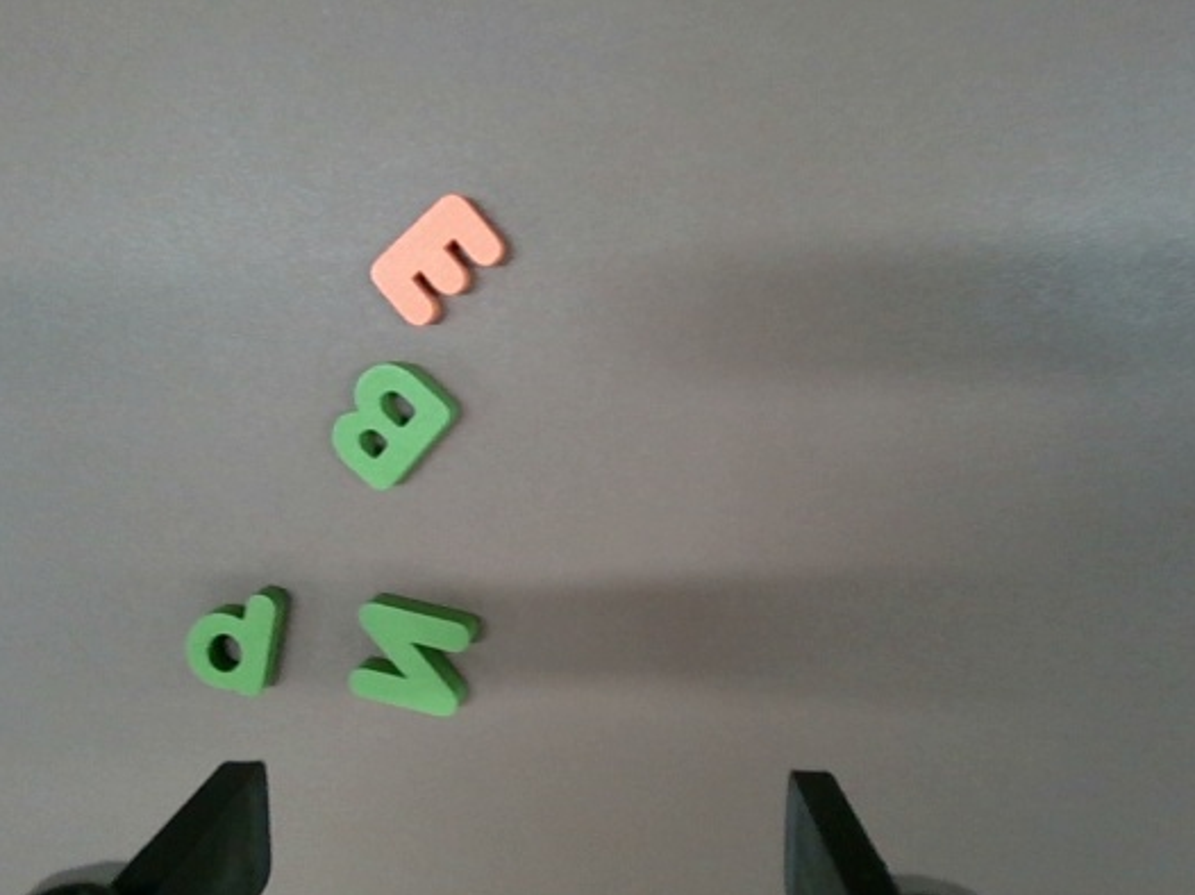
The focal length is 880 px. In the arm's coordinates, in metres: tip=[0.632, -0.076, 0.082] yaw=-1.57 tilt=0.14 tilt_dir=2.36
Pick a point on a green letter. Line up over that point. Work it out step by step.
Green letter: pixel (403, 412)
Spot straight below the gripper: (578, 641)
Offset right in the image ≈ -0.047 m
Offset up in the image ≈ 0.066 m
Image right, in the arm's axes = (cos(yaw), sin(yaw)) = (cos(-1.57), sin(-1.57)) = (0.001, -1.000)
Image up, in the arm's axes = (-sin(yaw), cos(yaw)) = (1.000, 0.001)
Move = offset right * image right + offset up * image up = -0.047 * (0.001, -1.000) + 0.066 * (1.000, 0.001) = (0.066, 0.047) m
Goal = tip + move = (0.632, -0.076) + (0.066, 0.047) = (0.698, -0.029) m
Length of the move = sqrt(0.066^2 + 0.047^2) = 0.081 m
Lined up before the move (within 0.02 m)? 0.081 >= 0.02, so no
